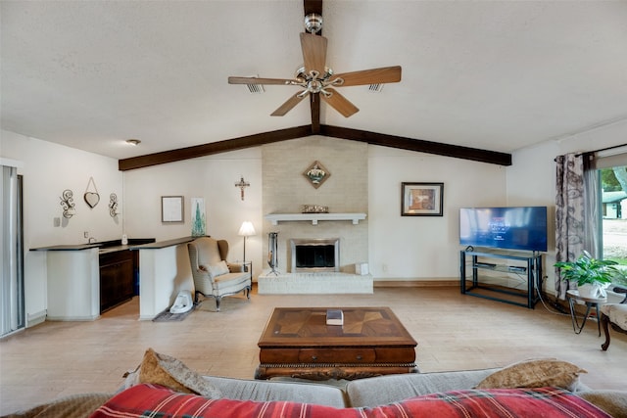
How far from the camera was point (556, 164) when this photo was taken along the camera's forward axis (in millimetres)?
3699

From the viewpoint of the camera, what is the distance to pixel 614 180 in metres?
3.23

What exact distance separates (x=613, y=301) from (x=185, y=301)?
18.0 feet

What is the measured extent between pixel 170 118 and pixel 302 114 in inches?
71.5

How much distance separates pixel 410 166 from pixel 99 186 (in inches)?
216

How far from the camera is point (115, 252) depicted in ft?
12.8

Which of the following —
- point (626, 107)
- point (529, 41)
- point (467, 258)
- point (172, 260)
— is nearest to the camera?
point (529, 41)

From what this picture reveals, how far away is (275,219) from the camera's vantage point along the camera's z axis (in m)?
4.72

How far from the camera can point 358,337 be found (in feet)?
6.48

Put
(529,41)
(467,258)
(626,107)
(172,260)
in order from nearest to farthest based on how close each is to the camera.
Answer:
(529,41), (626,107), (172,260), (467,258)

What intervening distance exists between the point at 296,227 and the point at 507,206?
12.8 feet

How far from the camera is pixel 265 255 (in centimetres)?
486

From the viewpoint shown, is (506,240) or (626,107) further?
(506,240)

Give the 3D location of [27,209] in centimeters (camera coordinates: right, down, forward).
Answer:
(-355, 0, 326)

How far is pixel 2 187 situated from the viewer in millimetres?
2947

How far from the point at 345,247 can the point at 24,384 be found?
406 cm

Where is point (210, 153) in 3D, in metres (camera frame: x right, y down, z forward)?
(-1.86, -1.01, 4.72)

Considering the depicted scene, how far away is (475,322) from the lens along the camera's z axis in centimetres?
324

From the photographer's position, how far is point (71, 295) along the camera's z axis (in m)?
3.41

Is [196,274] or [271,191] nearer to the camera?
[196,274]

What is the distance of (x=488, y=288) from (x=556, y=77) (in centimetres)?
357

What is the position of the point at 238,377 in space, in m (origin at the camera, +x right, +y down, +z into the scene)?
(-0.62, 1.40, 2.18)
